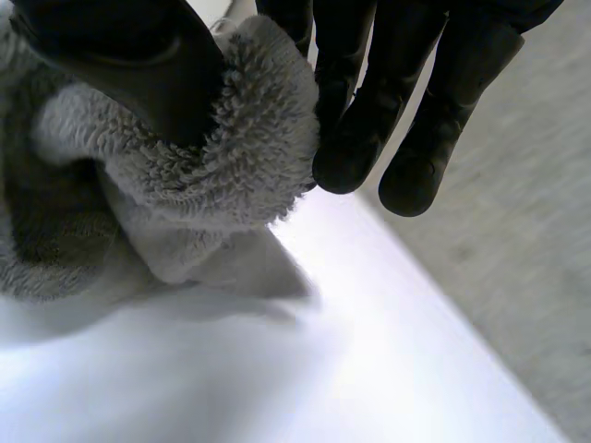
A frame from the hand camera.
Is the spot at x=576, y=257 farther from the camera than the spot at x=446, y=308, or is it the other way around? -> The spot at x=446, y=308.
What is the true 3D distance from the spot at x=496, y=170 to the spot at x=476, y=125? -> Roughly 7.8 centimetres.
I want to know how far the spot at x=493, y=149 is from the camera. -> Roughly 55.5 centimetres.
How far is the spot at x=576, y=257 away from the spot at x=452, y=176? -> Roughly 20.4 centimetres.
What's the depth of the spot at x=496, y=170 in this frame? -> Roughly 55.4 centimetres.
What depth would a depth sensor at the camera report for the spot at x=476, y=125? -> Roughly 56.9 centimetres.
